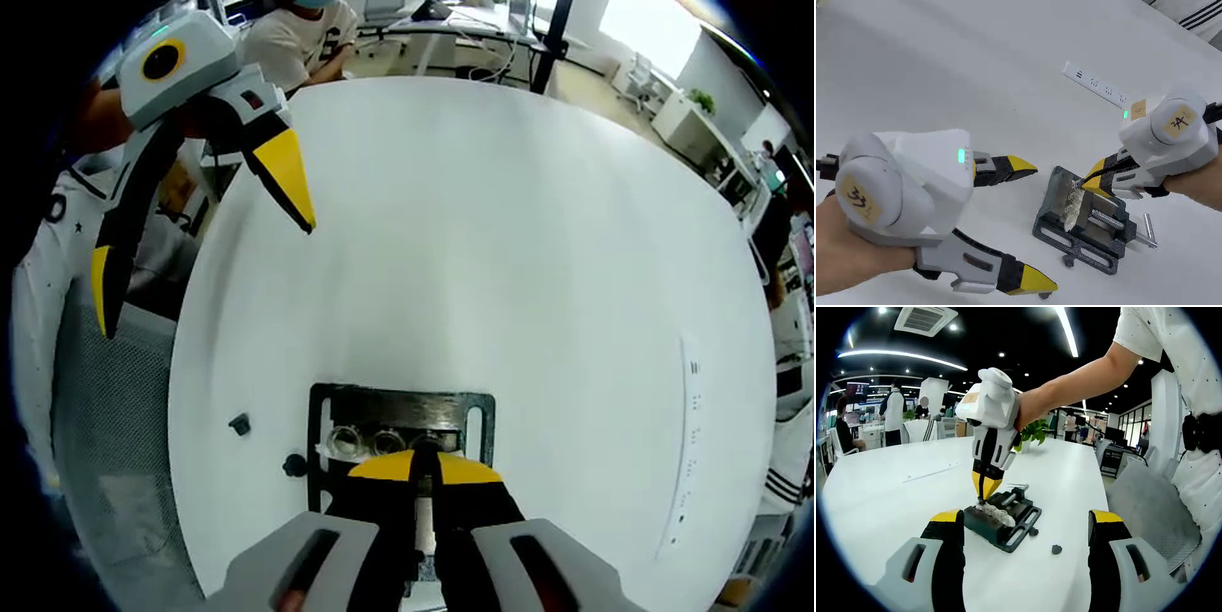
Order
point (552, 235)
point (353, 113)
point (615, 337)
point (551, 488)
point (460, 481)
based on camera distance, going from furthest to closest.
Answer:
point (353, 113) → point (552, 235) → point (615, 337) → point (551, 488) → point (460, 481)

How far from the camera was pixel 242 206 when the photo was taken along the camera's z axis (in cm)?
23.8

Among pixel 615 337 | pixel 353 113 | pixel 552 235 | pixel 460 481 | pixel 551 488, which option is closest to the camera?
pixel 460 481

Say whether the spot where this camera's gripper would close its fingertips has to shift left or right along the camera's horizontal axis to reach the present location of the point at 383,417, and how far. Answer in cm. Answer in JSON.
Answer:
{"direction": "left", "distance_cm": 2.6}

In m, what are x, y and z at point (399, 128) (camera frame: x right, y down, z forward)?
(-0.027, -0.239, 0.269)

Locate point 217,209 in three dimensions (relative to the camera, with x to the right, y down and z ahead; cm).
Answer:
(-25.0, -14.0, 23.9)

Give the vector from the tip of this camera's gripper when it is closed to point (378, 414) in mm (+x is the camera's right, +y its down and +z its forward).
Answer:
(-29, -11, 20)

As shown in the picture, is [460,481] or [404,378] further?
[404,378]

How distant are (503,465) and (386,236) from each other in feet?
0.69

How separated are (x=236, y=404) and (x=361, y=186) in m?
0.23

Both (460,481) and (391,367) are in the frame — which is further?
(391,367)

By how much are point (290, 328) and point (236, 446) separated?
118mm

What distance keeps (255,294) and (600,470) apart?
13.70 inches

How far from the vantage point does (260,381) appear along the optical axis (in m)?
0.19

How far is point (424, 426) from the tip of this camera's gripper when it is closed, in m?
0.02

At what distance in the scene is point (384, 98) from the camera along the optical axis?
0.29 m

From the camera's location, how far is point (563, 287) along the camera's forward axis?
217 mm

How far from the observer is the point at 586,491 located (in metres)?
0.17

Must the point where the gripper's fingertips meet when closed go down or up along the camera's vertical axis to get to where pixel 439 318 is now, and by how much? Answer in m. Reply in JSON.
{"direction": "up", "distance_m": 0.066}

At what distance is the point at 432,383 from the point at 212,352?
202 millimetres

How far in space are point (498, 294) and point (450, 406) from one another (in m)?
0.11

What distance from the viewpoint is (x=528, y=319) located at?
209 millimetres

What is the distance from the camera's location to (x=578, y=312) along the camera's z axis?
21.2cm

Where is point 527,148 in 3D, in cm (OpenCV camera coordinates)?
(13.2, -21.9, 26.7)

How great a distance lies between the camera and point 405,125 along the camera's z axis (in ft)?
0.89

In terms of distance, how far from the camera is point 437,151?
258 millimetres

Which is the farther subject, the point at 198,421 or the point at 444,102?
the point at 444,102
